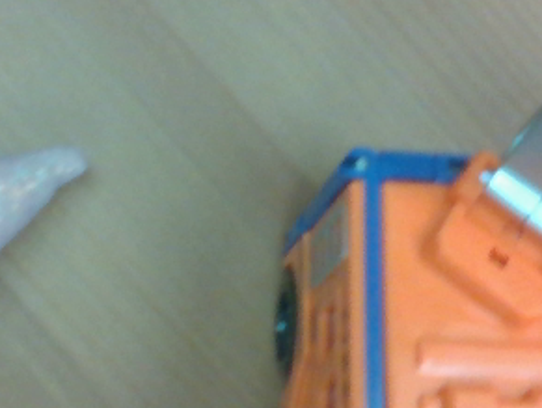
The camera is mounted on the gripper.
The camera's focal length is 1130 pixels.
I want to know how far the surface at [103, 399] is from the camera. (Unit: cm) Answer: 21.4
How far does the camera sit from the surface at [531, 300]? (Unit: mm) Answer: 165
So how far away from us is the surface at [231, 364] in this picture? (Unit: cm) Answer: 21.9
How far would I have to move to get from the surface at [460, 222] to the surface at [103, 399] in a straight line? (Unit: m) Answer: 0.083
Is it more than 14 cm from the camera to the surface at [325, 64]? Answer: Yes.
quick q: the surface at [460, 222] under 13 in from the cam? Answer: Yes.
